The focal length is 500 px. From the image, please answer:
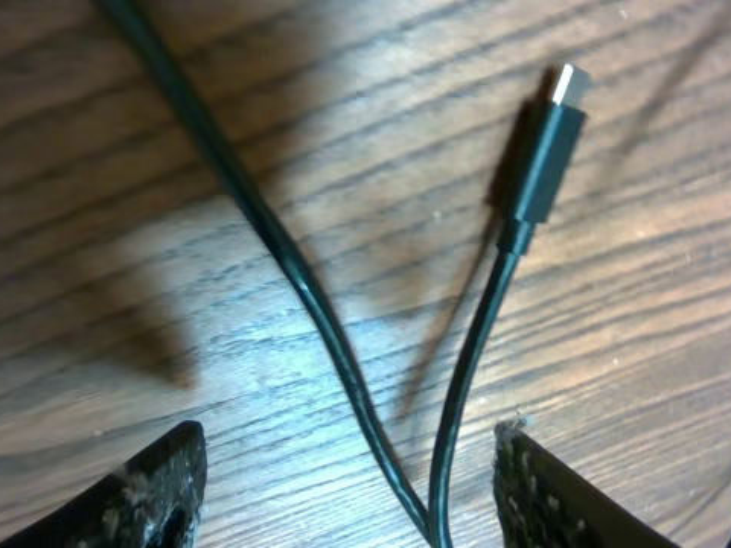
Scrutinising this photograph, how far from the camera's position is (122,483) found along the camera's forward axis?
0.07 m

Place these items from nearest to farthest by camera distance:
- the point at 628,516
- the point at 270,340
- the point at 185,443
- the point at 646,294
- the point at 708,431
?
1. the point at 628,516
2. the point at 185,443
3. the point at 270,340
4. the point at 646,294
5. the point at 708,431

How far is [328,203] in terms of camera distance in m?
0.09

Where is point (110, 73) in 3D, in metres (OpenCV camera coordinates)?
(-0.039, -0.030, 0.074)

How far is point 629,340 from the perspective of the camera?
13.6 cm

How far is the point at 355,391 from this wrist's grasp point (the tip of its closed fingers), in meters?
0.02

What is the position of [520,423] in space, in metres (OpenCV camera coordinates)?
(0.044, 0.043, 0.140)

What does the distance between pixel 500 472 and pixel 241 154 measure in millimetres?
76

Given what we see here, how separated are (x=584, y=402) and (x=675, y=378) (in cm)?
3.2

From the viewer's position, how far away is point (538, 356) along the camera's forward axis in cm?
12.9

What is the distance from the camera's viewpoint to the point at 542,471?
7.4cm

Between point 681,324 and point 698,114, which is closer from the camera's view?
point 698,114

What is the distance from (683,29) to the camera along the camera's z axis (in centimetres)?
9.7

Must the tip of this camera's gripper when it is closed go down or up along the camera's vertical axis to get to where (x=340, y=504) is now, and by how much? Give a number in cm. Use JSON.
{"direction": "down", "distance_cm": 2.9}

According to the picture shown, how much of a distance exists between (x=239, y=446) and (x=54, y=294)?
53mm

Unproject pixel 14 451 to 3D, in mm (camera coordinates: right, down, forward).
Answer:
(-72, 37, 100)

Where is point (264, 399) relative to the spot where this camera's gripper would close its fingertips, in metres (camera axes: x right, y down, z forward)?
(-0.020, -0.006, 0.016)

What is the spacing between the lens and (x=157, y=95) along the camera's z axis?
0.253 feet

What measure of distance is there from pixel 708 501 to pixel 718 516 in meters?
0.02

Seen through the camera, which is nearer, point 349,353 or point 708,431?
point 349,353

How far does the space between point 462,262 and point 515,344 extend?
31 millimetres

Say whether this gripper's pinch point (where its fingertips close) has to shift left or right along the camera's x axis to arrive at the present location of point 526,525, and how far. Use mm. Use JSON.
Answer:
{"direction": "right", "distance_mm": 29}

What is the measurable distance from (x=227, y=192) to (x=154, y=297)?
0.082 ft

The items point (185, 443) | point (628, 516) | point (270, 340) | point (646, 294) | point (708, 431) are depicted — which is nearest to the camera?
point (628, 516)

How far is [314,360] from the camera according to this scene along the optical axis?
110mm

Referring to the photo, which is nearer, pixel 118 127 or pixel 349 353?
pixel 118 127

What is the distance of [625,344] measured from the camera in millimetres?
137
